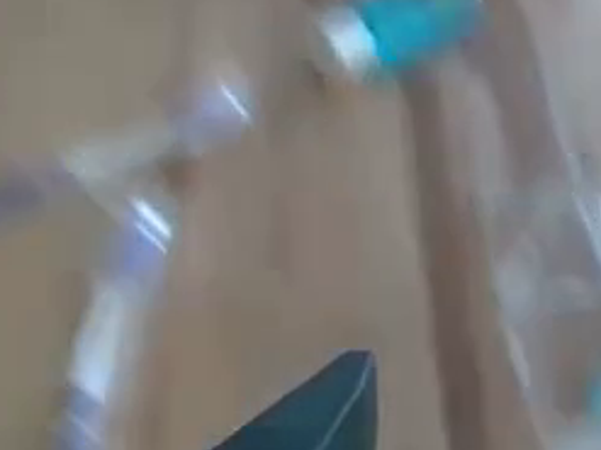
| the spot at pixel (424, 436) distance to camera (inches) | 10 |
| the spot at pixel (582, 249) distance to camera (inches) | 12 |
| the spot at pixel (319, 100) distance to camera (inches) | 13 |
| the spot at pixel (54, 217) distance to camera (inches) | 12 |
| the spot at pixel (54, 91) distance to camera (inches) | 13 |
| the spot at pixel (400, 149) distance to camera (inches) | 13 |
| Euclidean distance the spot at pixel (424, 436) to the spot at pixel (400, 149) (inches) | 5 |
